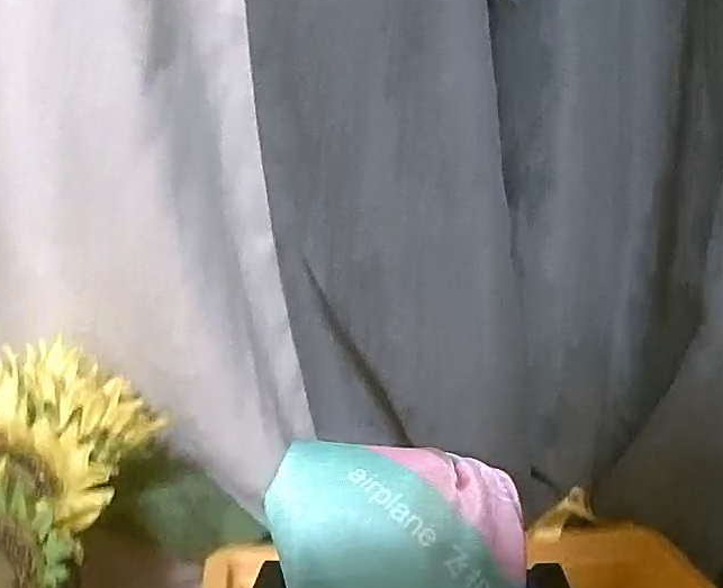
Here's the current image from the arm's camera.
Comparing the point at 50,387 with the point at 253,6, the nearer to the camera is the point at 50,387.
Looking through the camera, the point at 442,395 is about 406mm away.
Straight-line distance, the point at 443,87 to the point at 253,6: 155mm.
